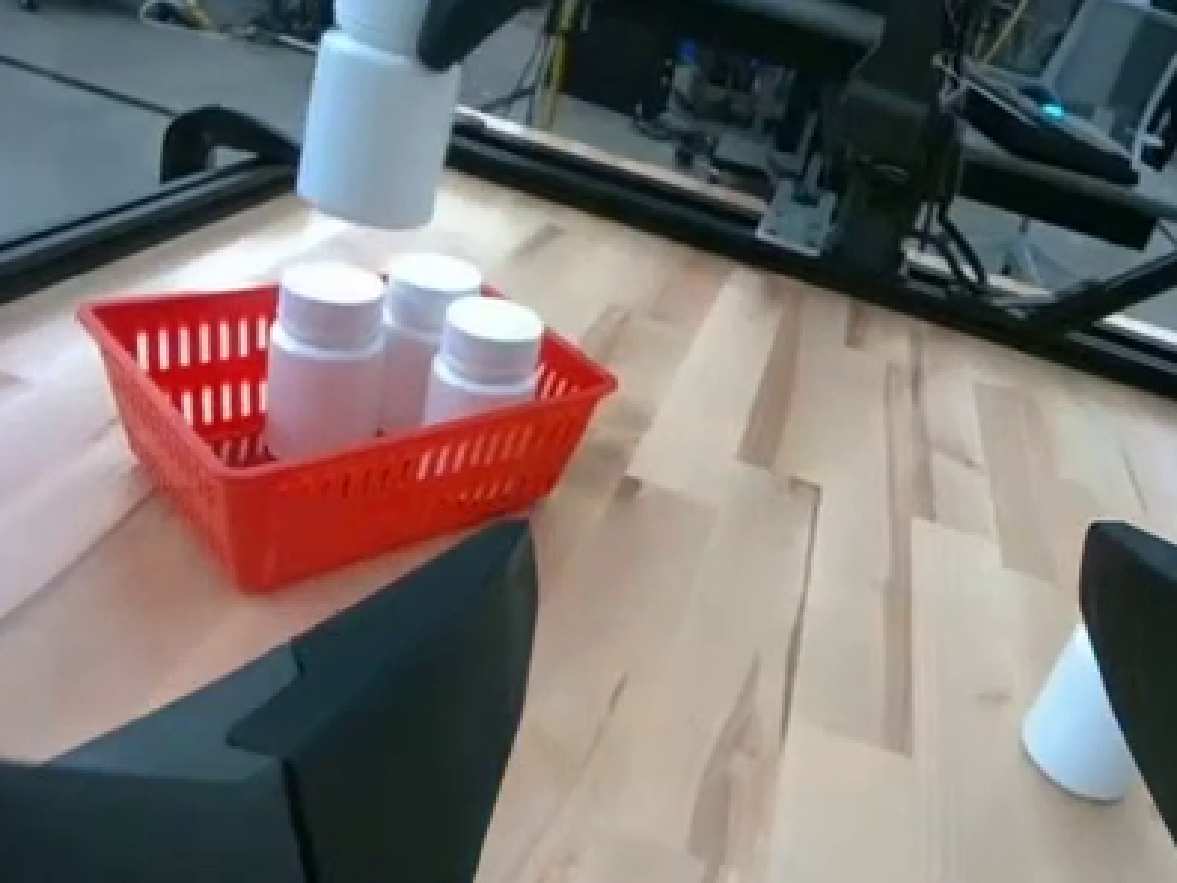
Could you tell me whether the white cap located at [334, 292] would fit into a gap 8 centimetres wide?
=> yes
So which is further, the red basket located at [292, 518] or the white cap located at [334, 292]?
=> the white cap
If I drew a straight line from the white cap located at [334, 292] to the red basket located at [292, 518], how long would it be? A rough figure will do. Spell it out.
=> nine centimetres
